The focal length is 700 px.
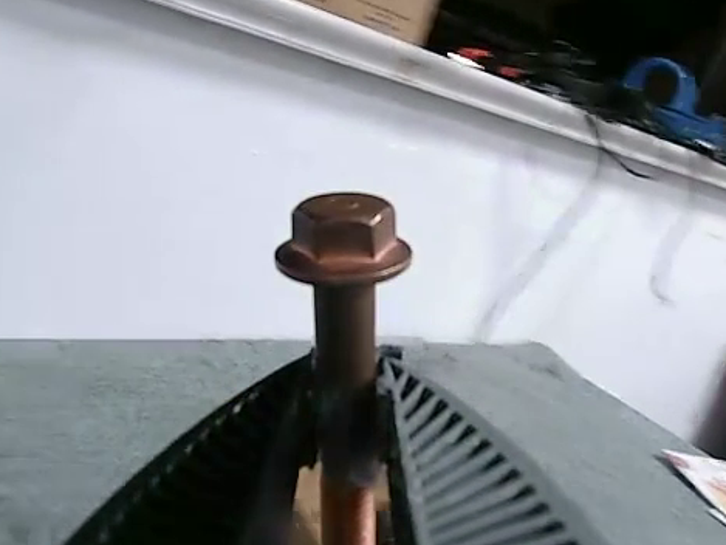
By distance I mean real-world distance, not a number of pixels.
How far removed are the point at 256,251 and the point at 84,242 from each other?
0.136 m

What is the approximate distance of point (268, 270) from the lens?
1.872ft

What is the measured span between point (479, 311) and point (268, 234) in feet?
0.964

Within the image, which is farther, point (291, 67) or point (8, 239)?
point (291, 67)

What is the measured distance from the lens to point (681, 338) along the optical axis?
109.6cm

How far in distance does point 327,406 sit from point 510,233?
641 millimetres

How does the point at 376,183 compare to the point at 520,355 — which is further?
the point at 520,355

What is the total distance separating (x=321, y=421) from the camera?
0.125 m

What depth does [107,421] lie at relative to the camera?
40.4cm

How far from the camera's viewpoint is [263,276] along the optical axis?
0.570m

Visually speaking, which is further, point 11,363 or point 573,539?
point 11,363

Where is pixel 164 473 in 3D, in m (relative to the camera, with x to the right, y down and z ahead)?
(-0.029, 0.029, 0.102)

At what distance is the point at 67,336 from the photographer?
19.07 inches

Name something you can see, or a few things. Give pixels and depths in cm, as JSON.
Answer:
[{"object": "copper-coloured hex-flange bolt", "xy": [341, 237], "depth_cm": 11.3}]

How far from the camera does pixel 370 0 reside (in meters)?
0.576

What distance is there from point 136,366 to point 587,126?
1.672 feet

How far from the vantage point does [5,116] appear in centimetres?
40.9

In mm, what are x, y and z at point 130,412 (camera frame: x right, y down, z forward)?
(-141, 85, 420)
